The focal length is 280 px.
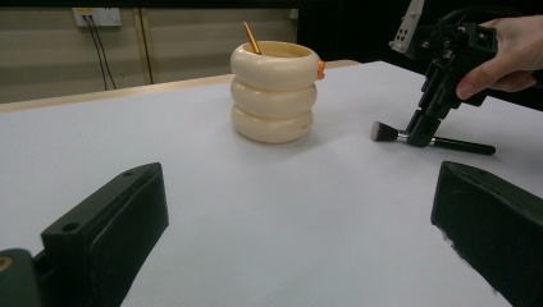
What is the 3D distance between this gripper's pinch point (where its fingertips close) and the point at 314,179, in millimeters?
169

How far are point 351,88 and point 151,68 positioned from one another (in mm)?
1252

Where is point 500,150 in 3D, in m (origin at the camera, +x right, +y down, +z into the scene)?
(0.293, -0.004, 0.353)

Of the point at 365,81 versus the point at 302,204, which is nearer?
the point at 302,204

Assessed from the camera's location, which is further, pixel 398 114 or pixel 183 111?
pixel 398 114

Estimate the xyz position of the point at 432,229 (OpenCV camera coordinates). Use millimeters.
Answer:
(135, 64, 232)

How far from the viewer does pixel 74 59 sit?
1.21 metres

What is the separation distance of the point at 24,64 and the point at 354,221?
144.8cm

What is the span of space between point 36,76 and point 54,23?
0.759 ft

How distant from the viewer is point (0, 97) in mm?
1122

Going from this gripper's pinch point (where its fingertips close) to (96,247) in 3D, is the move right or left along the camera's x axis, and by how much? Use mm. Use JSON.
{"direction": "left", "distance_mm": 46}

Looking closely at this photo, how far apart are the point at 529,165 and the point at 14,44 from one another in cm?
156.5

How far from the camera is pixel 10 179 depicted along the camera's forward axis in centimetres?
24.8

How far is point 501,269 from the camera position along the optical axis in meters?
0.07

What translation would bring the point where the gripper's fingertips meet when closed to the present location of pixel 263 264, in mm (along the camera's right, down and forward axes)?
(-16, 70, 80)

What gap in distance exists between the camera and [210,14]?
1493 mm

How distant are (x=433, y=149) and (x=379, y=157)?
0.08m

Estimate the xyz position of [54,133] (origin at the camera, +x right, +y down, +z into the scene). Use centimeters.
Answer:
(-24.8, -2.3, 31.5)

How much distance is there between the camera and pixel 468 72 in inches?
10.86

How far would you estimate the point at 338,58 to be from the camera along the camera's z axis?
5.150ft

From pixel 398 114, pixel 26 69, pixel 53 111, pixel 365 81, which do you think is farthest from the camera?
pixel 26 69

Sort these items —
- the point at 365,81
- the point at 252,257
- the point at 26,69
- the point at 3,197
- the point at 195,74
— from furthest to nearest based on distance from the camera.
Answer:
the point at 195,74, the point at 26,69, the point at 365,81, the point at 3,197, the point at 252,257

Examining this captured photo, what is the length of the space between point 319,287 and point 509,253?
0.14 metres

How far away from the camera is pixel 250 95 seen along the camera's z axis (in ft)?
0.98

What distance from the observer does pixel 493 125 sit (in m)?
0.41

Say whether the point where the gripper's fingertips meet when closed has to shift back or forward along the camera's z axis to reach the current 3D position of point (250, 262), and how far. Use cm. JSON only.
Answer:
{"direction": "forward", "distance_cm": 8.0}

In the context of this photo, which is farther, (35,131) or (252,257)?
(35,131)
